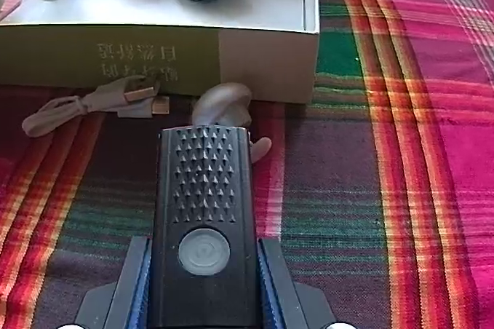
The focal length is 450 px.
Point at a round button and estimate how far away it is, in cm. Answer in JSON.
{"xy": [204, 252], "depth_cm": 10.7}
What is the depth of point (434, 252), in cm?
13.3
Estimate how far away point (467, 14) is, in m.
0.230
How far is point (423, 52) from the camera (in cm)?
20.5
